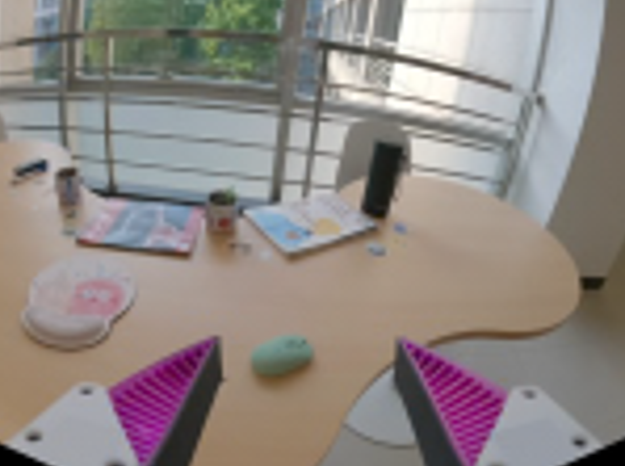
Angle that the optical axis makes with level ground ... 32°
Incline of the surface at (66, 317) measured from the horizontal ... 14°
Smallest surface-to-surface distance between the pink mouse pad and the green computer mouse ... 0.245 m
